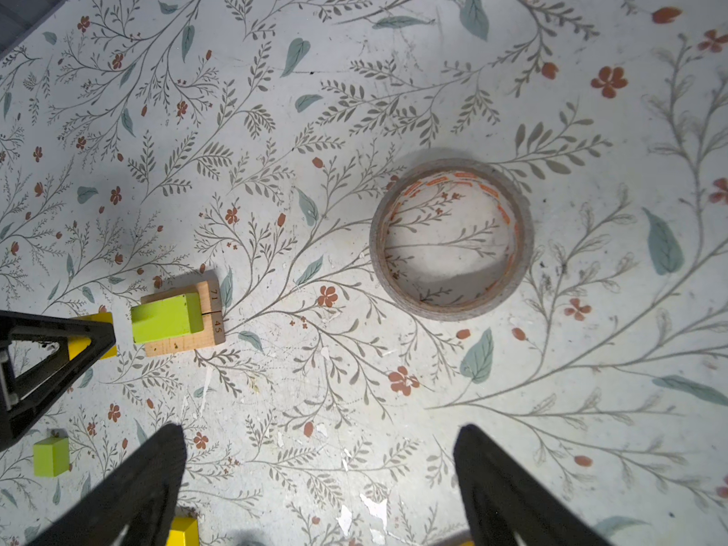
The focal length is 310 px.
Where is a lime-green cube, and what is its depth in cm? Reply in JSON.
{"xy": [49, 450], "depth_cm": 30.6}
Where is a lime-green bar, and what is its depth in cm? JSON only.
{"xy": [170, 317], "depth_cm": 24.2}
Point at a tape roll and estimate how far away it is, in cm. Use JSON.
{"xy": [452, 228], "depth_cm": 20.2}
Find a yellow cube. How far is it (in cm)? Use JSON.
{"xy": [186, 526], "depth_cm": 25.3}
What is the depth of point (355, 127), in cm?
22.8
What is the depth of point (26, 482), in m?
0.34
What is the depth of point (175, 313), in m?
0.24
